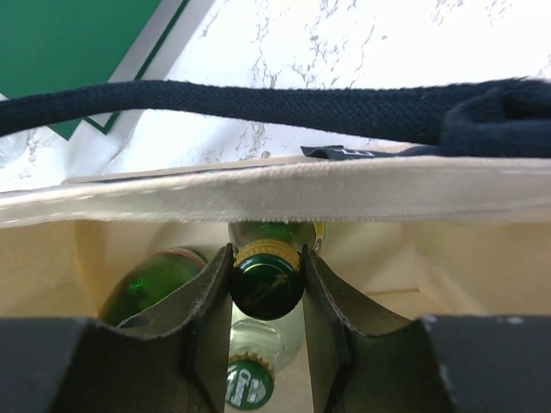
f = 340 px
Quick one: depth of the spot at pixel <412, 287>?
32.4 cm
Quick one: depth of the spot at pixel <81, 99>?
16.4 cm
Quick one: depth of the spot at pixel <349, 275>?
32.5 cm
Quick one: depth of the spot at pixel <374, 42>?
29.7 cm
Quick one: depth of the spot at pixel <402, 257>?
31.9 cm
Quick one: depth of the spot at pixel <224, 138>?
31.2 cm
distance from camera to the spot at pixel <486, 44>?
29.4 cm
